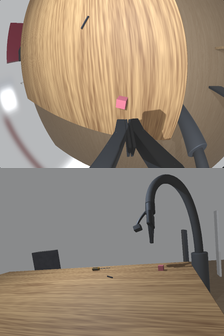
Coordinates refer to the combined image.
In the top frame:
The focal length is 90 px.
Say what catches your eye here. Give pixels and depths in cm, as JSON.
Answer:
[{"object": "block", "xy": [121, 102], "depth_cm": 19.4}]

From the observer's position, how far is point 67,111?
323mm

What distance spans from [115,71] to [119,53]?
44mm

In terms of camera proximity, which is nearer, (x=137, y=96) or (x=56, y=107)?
(x=137, y=96)

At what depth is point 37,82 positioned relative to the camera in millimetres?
388

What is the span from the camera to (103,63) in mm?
211

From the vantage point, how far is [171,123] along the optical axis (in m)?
0.183

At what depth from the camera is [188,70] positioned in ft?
2.611

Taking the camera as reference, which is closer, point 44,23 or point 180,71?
point 180,71

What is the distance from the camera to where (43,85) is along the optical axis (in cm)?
36.3

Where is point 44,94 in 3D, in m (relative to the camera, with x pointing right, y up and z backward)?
(-0.380, -0.063, -0.384)

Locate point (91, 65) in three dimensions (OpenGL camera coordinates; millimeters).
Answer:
(-56, 51, -224)

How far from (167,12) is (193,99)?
131.3 cm

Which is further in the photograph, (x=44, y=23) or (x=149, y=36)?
(x=44, y=23)

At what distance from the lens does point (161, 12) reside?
0.127 metres

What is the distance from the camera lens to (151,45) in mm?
160

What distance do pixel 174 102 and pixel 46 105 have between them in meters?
0.595

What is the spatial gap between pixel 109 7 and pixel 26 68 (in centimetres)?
75.9
